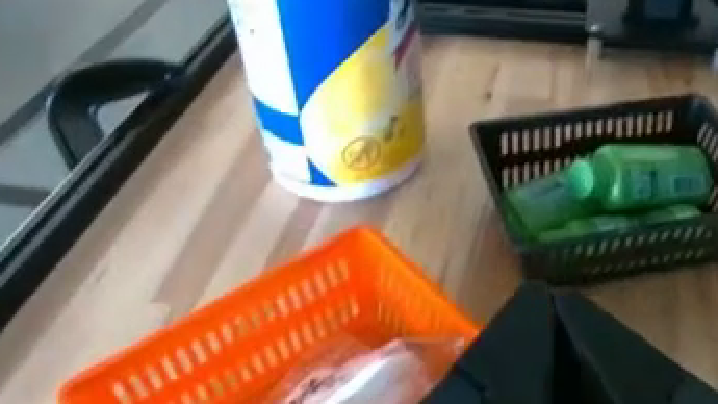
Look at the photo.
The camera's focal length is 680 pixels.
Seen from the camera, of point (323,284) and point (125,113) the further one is point (125,113).
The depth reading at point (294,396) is 313 millimetres.
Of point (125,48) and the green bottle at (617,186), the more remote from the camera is point (125,48).
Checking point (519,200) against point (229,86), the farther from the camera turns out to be point (229,86).
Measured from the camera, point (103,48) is 2514 millimetres away.
